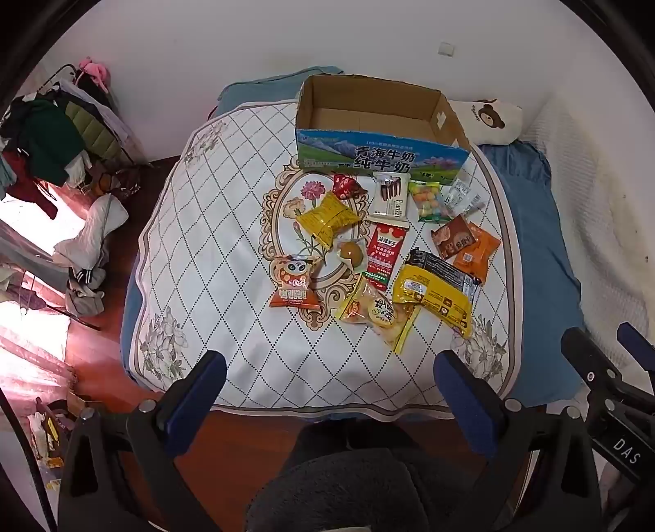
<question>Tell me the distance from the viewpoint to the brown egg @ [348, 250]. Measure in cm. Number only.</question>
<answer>37.5</answer>
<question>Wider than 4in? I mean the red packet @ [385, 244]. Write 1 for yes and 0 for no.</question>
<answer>0</answer>
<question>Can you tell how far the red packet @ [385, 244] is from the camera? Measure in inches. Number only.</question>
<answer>14.9</answer>
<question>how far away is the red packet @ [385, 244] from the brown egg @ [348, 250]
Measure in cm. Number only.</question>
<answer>5.8</answer>
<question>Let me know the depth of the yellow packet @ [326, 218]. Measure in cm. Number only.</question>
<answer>37.0</answer>
